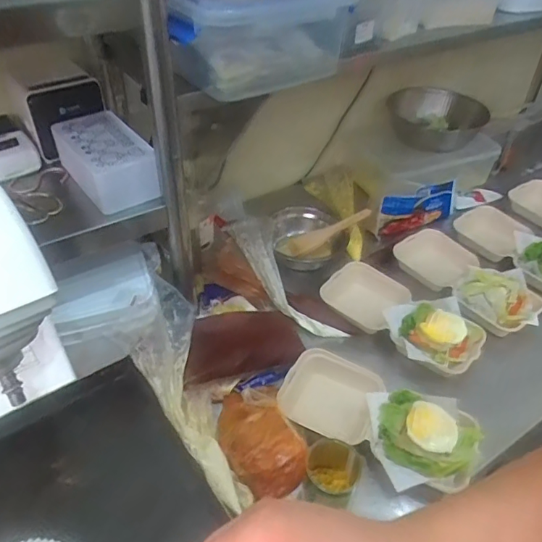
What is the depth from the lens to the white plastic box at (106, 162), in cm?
76.0
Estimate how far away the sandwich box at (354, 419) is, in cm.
78.1
